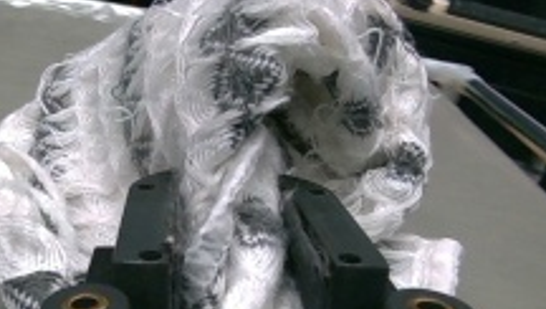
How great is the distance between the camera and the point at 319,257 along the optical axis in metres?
0.08

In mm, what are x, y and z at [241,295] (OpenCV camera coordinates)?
(-5, 21, 80)

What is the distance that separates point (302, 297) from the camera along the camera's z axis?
0.278ft

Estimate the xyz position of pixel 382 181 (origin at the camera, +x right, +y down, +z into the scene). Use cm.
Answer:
(2.2, 0.6, 11.8)

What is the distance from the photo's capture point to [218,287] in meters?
0.08

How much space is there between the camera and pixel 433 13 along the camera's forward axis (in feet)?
4.41

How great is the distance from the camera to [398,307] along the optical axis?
2.87 inches

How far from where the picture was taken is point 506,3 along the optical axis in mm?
1661

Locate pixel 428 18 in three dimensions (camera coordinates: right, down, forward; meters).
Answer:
(0.332, -0.293, 1.308)

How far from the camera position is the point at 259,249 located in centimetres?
8.7

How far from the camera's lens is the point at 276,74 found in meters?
0.10

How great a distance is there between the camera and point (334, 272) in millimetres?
75
